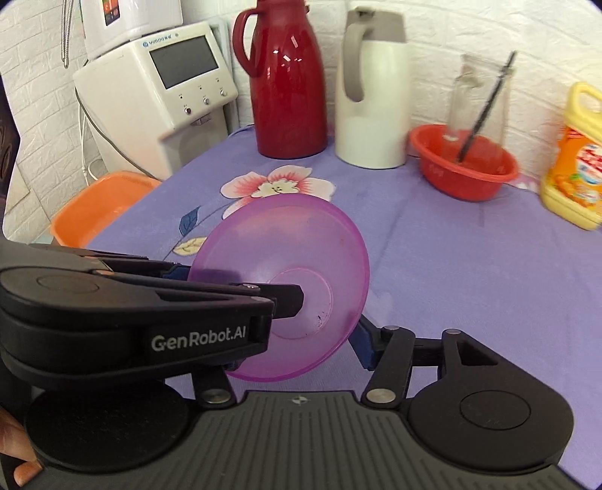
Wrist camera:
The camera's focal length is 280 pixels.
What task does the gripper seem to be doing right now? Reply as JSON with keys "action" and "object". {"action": "holding between the gripper jaws", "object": "translucent pink-purple bowl"}
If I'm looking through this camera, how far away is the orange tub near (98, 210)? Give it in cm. Depth: 65.3 cm.
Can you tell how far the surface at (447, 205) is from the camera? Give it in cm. That's 35.8 cm.
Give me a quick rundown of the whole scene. A black gripper is holding a translucent pink-purple bowl over a table with a purple cloth. Behind it are a red jug, a white jug with a grey handle, a red basin with clear containers in it, and a yellow bottle with an orange label. On the left there's an orange basin and white equipment with a dark screen, all near a white brick-pattern wall.
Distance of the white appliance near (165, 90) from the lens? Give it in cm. 44.4 cm or so.
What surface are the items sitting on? They're on a table covered with a purple cloth that has a floral print.
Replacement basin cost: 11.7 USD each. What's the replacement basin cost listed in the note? The replacement basin cost is 11.7 USD each.
